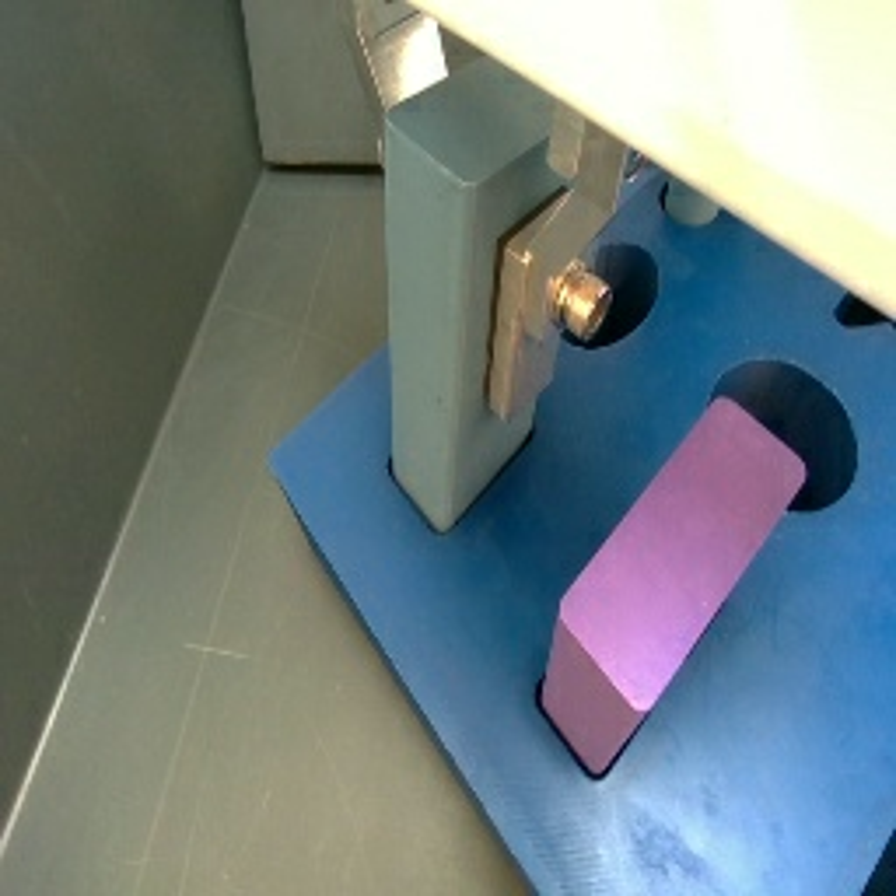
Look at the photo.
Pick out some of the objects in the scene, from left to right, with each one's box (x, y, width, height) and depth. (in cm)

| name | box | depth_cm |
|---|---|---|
| blue board with holes | [273, 182, 623, 714] | 13.6 |
| purple rectangular block | [542, 399, 263, 375] | 10.8 |

